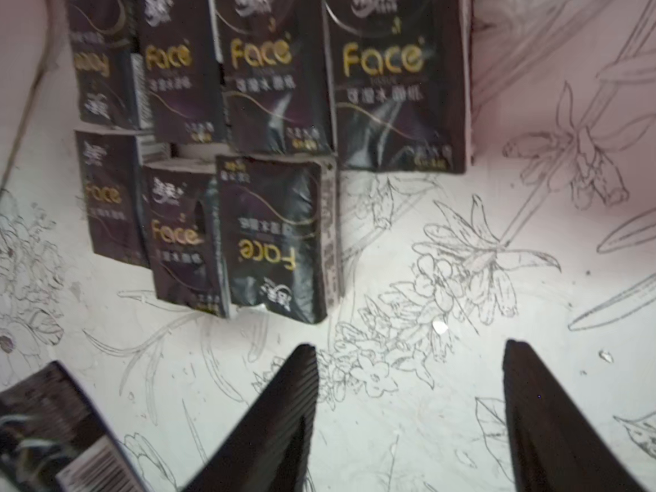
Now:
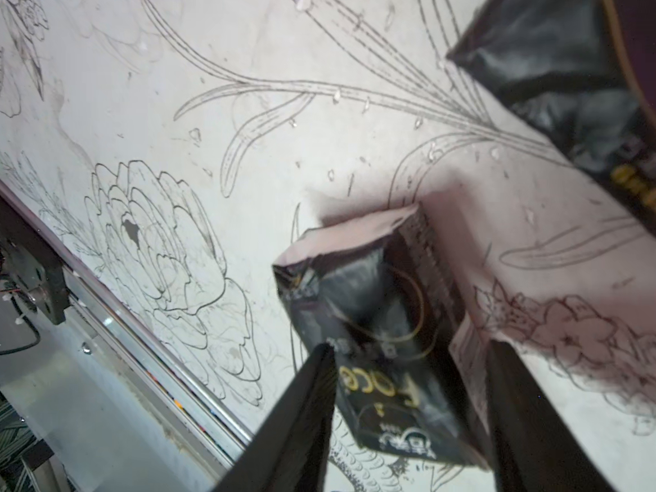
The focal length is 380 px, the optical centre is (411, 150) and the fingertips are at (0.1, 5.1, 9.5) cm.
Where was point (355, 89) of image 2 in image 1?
[173, 322]
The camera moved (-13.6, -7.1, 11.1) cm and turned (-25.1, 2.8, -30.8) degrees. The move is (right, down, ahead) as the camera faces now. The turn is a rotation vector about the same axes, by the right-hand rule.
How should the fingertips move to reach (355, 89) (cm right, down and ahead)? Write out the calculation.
In image 1: (173, 322)
Lens distortion: small
With the camera's turn undone = (173, 322) rotated by (25.1, -2.8, 30.8) degrees = (141, 6)
Disparity in x = 141 − 355 = -214 px
Pixels from centre = 141 − 411 = -270 px
Depth = (focal length × move right − pixels from centre × move ahead) / disparity = (380 × (-13.6) − (-270) × 11.1) / (-214) = (-5168 − (-2997)) / (-214) = -2171 / (-214) = 10.1 cm
Right of the camera = (x − centre x) × depth / focal length = (355 − 411) × 10.1 / 380 = -1.5 cm
Down from the camera = (y − centre y) × depth / focal length = (89 − 150) × 10.1 / 380 = -1.6 cm
Offset = (right, down, depth) − fingertips = (-1.5, -1.6, 10.1) − (0.1, 5.1, 9.5) = (-1.6, -6.7, 0.6) cm
If I closed now, would that point be between the fingertips? no
